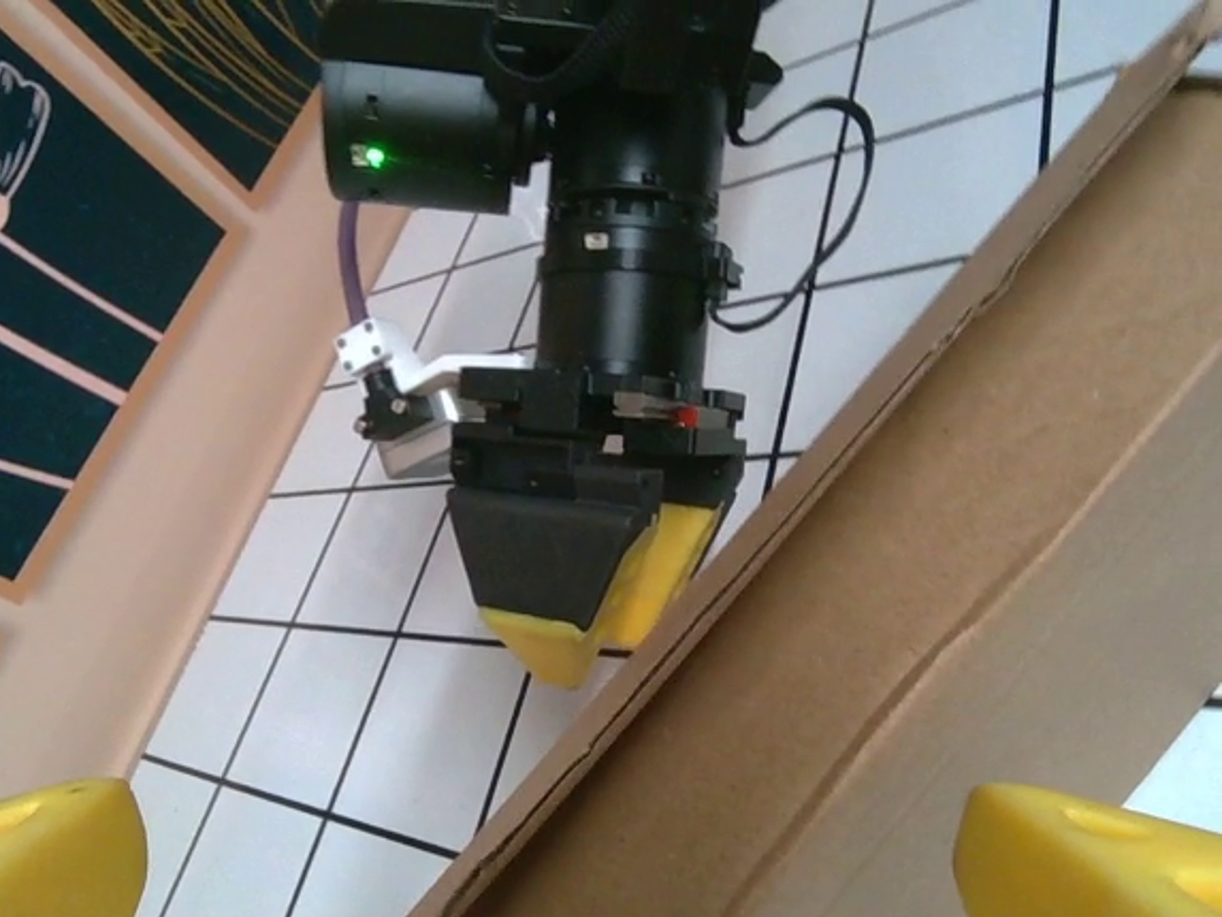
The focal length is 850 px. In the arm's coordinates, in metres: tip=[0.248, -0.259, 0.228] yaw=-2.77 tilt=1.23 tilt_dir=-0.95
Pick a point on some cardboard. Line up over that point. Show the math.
Cardboard: at (969, 598)
Spot straight below the gripper: below the image
Offset right in the image ~ 0.046 m
Offset up in the image ~ 0.049 m
Image right, in the arm's axes = (cos(yaw), sin(yaw)) = (cos(-2.77), sin(-2.77)) = (-0.932, -0.363)
Image up, in the arm's axes = (-sin(yaw), cos(yaw)) = (0.363, -0.932)
Move = offset right * image right + offset up * image up = 0.046 * (-0.932, -0.363) + 0.049 * (0.363, -0.932) = (-0.025, -0.062) m
Goal = tip + move = (0.248, -0.259) + (-0.025, -0.062) = (0.223, -0.321) m
Length of the move = sqrt((-0.025)**2 + (-0.062)**2) = 0.067 m
Lined up to begin with (within 0.02 m)? 0.067 >= 0.02, so no
